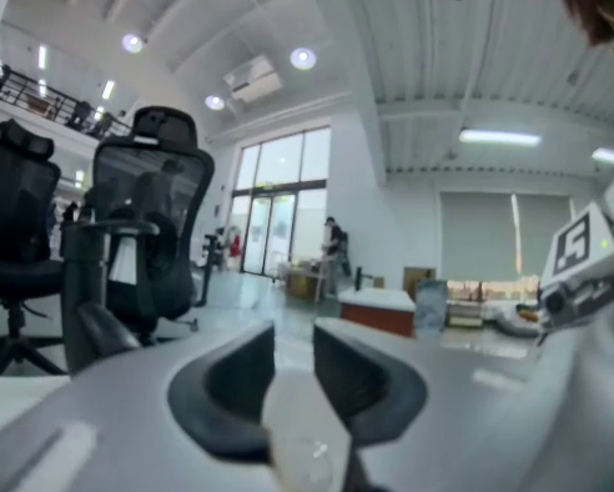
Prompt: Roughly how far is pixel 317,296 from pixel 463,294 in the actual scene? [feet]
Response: 9.0 feet.

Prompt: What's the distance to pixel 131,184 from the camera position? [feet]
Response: 1.7 feet.

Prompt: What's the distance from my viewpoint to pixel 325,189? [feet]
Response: 13.8 feet.

